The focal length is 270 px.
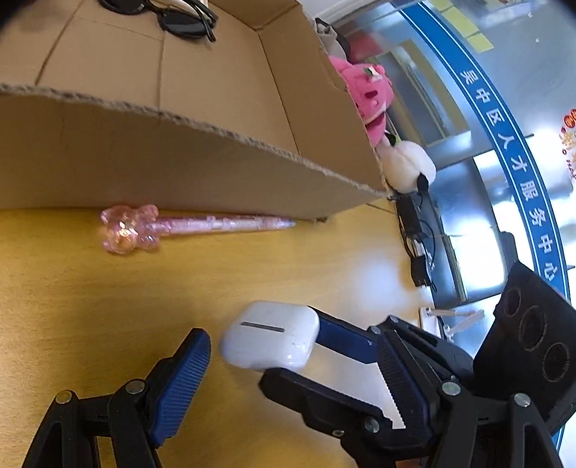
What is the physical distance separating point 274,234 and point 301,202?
44mm

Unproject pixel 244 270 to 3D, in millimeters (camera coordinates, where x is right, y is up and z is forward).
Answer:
(-28, -23, 173)

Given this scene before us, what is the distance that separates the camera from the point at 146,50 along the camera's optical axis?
0.15 meters

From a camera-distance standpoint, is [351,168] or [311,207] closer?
[311,207]

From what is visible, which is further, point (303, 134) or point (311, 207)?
point (303, 134)

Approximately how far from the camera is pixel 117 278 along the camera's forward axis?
4.07 inches

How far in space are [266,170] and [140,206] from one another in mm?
62

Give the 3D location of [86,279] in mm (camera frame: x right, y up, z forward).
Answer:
(-87, -17, 91)

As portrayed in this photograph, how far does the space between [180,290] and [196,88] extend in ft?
0.52

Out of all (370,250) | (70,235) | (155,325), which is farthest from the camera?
(370,250)

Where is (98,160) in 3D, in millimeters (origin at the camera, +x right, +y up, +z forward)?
(-57, 23, 65)

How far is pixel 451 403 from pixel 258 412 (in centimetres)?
12.5

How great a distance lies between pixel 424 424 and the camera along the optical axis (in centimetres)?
5.6

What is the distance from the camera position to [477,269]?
617mm

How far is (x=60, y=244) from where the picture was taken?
8.5 cm

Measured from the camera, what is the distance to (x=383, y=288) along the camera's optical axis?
0.37m

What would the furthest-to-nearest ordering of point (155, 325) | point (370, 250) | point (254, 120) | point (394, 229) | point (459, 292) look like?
point (459, 292) > point (394, 229) > point (370, 250) > point (254, 120) > point (155, 325)

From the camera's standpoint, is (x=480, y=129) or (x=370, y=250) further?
(x=480, y=129)

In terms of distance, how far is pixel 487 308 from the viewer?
1.953ft

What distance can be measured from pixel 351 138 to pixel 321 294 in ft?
0.51

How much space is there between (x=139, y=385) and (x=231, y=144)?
0.08 metres

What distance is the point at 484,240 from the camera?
1.981 ft

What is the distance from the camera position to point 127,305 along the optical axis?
10.3 centimetres
